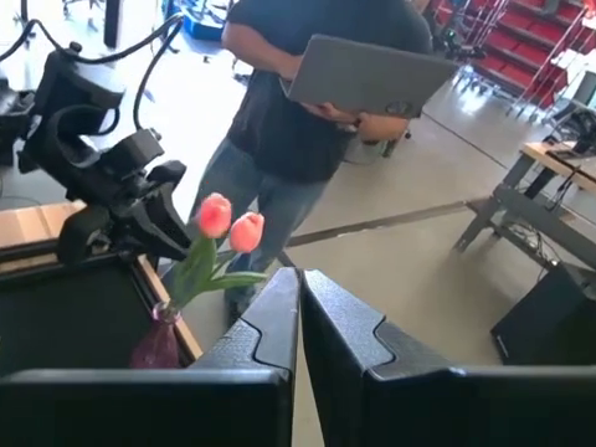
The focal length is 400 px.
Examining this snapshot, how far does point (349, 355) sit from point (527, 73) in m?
6.803

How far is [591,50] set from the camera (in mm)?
5312

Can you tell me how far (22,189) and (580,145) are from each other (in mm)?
3092

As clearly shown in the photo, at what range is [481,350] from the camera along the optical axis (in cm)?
216.9

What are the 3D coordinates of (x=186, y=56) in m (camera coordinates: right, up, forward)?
(-1.139, 1.708, 4.034)

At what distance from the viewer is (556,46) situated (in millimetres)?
5442

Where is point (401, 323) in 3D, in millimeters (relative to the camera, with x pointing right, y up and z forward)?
(526, -511, 2116)

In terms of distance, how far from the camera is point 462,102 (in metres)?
5.745

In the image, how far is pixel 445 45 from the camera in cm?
333.4

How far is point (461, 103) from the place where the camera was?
5.685 metres

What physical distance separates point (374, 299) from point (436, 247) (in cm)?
85.7

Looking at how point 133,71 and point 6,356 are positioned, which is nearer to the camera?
point 6,356

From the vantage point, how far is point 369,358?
0.206ft

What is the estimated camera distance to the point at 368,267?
7.787ft

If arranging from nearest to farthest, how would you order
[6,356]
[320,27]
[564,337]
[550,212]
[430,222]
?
[6,356] < [320,27] < [564,337] < [550,212] < [430,222]

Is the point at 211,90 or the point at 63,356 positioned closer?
the point at 63,356

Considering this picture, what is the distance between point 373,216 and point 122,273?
228.9 cm
